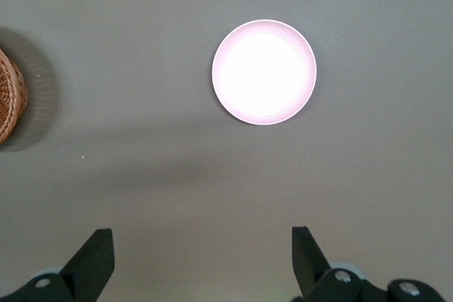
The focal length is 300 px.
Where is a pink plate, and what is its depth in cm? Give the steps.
Pixel: (263, 66)
Endpoints: (212, 72), (316, 72)
Apparent span = 316 − 212 = 104 px
Physical span ≈ 19.4 cm
Depth = focal length × physical span ÷ apparent span = 300 × 19.4 ÷ 104 = 56.0 cm
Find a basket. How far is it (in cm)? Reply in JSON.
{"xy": [9, 87], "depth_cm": 53.8}
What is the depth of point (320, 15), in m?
0.572
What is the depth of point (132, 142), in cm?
61.9
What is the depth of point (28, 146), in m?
0.624
